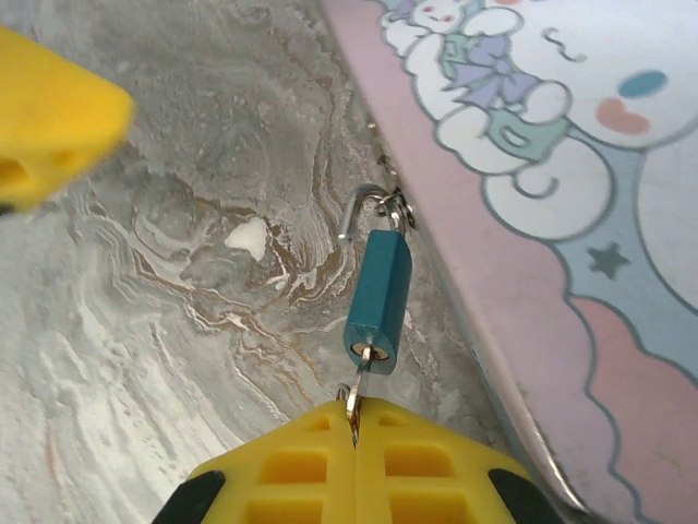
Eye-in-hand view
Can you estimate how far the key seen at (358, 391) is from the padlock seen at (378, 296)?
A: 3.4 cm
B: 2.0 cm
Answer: B
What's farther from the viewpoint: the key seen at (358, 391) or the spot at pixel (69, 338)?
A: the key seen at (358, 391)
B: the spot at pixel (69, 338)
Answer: B
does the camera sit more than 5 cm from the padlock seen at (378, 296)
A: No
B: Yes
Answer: B
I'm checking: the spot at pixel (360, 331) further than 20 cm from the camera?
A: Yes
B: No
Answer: B
